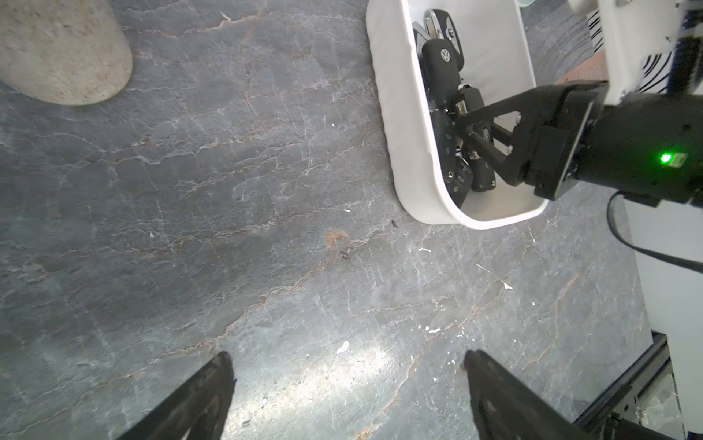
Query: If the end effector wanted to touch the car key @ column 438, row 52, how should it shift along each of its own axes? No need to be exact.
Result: Right 9 cm, up 12 cm and forward 22 cm
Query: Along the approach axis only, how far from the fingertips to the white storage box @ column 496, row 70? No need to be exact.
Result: About 26 cm
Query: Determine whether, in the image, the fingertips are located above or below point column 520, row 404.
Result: Above
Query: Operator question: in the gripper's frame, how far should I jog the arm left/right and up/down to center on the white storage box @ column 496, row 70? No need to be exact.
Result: Right 17 cm and up 11 cm
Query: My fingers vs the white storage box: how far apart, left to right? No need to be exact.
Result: Right 17 cm
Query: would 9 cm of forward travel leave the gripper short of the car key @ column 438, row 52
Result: Yes
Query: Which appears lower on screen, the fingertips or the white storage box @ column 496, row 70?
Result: The fingertips
